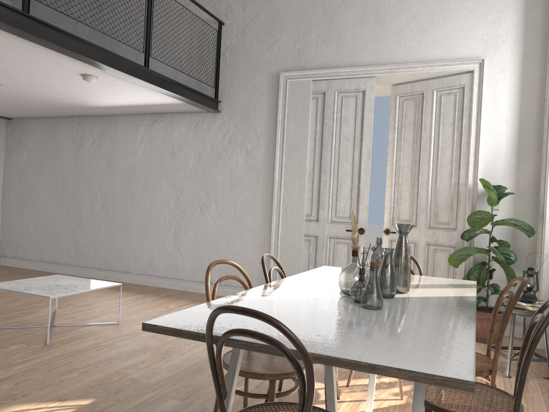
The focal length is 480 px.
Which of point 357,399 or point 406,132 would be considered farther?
point 406,132

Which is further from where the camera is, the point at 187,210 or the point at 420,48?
the point at 187,210

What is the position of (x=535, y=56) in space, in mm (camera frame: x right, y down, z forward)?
(2715, -1599, 4939)

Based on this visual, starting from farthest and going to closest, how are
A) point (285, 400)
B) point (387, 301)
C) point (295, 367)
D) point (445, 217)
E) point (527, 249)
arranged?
point (445, 217) > point (527, 249) > point (285, 400) > point (387, 301) > point (295, 367)

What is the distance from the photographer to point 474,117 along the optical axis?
16.9 ft

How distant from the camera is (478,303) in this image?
4606 mm

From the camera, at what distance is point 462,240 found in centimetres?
521

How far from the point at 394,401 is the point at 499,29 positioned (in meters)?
4.07

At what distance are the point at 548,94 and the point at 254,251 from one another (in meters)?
3.70

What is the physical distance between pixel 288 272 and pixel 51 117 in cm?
465

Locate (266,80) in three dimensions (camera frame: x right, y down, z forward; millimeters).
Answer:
(-107, -1672, 6147)

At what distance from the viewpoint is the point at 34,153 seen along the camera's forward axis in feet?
25.5

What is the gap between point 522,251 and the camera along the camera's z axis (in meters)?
4.96

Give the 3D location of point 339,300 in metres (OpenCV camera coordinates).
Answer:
(0.31, 0.44, 2.31)

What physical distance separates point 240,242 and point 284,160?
1.22 metres

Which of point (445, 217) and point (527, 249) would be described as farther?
point (445, 217)

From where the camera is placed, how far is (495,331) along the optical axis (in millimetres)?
4584

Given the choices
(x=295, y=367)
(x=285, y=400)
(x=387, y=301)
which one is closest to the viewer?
(x=295, y=367)

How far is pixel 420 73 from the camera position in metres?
5.39

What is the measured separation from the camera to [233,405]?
289 cm

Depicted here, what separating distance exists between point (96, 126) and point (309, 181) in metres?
3.55

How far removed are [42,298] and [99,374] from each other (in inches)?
109

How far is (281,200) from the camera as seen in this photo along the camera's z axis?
19.8 feet
